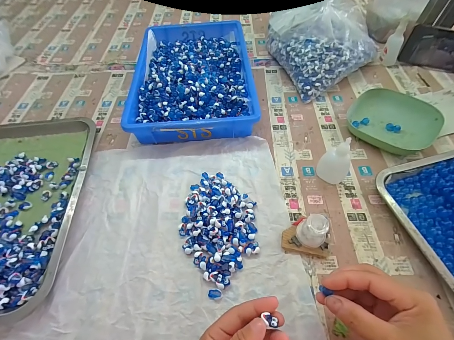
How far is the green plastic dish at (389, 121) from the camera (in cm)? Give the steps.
Opposite edges: (351, 105), (436, 139)
Physical size ~ 17.5 cm
Size in the image = sqrt((436 - 351)**2 + (139 - 105)**2) = 92 px
Focal length ~ 230 px
Distance = focal length * physical size / size in the image = 230 * 17.5 / 92 = 43.8 cm
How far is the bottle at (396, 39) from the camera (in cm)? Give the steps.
Opposite edges: (404, 18), (385, 66)
Physical size ~ 11.7 cm
Size in the image = sqrt((404 - 385)**2 + (66 - 18)**2) = 52 px
Distance = focal length * physical size / size in the image = 230 * 11.7 / 52 = 51.8 cm
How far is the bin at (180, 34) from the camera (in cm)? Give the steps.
Opposite edges: (122, 114), (261, 113)
Physical size ~ 31.5 cm
Size in the image = sqrt((261 - 122)**2 + (114 - 113)**2) = 139 px
Distance = focal length * physical size / size in the image = 230 * 31.5 / 139 = 52.1 cm
